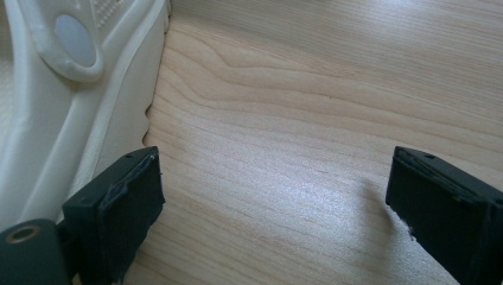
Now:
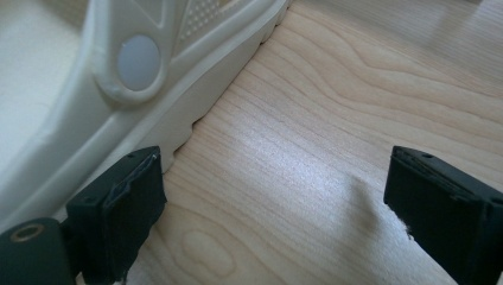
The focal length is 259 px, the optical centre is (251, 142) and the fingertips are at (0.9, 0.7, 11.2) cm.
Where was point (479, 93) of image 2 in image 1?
[329, 75]
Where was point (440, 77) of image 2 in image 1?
[295, 66]
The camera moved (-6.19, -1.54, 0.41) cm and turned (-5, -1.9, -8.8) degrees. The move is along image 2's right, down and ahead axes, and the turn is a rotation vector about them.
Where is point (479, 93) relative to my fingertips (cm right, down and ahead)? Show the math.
In image 1: (329, 75)
Lens distortion: small
With the camera's turn undone = (329, 75) rotated by (5, 1.9, 8.8) degrees = (352, 63)
Disparity in x = 352 − 479 = -127 px
Pixels from centre = 352 − 251 = 101 px
Depth = (focal length × move right − pixels from centre × move ahead) / disparity = (259 × (-6.19) − 101 × 0.41) / (-127) = (-1603.21 − 41.41) / (-127) = -1644.62 / (-127) = 12.9 cm
Right of the camera ≈ 11.5 cm
Down from the camera ≈ -2.5 cm
From the fingertips = (right, down, depth) − fingertips = (11.5, -2.5, 12.9) − (0.9, 0.7, 11.2) = (10.6, -3.2, 1.7) cm
Is that point where the fingertips would close? no
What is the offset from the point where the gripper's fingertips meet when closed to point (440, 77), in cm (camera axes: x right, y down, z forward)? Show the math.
In image 1: (295, 66)
Lens distortion: small
With the camera's turn undone = (295, 66) rotated by (5, 1.9, 8.8) degrees = (319, 49)
Disparity in x = 319 − 440 = -121 px
Pixels from centre = 319 − 251 = 68 px
Depth = (focal length × move right − pixels from centre × move ahead) / disparity = (259 × (-6.19) − 68 × 0.41) / (-121) = (-1603.21 − 27.88) / (-121) = -1631.09 / (-121) = 13.5 cm
Right of the camera = (x − centre x) × depth / focal length = (440 − 251) × 13.5 / 259 = 9.9 cm
Down from the camera = (y − centre y) × depth / focal length = (77 − 142) × 13.5 / 259 = -3.4 cm
From the fingertips = (right, down, depth) − fingertips = (9.9, -3.4, 13.5) − (0.9, 0.7, 11.2) = (9.0, -4.1, 2.3) cm
Is that point where the fingertips would close? no
